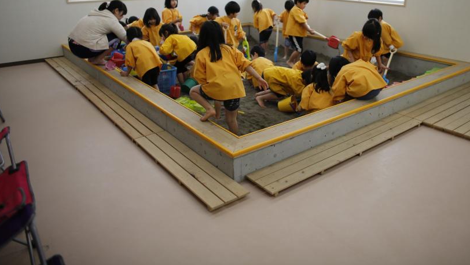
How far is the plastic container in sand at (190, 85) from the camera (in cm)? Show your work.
Edges: (194, 79), (182, 92)
Actual size ≈ 23.2 cm
Size in pixels = √((194 - 182)² + (92 - 79)²) = 18 px
Focal length ≈ 370 px
Depth = focal length × actual size / size in pixels = 370 × 23.2 / 18 = 476.9 cm
